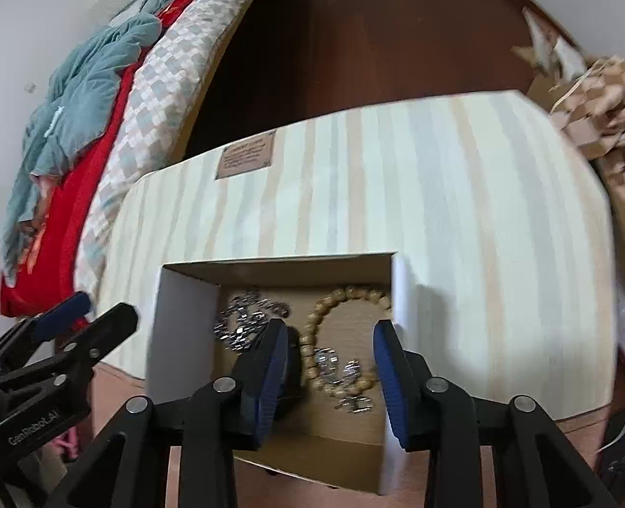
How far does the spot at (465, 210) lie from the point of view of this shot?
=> About 19.3 centimetres
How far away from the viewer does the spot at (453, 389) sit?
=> About 7.1 centimetres
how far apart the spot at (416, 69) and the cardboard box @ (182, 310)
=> About 99.1 centimetres
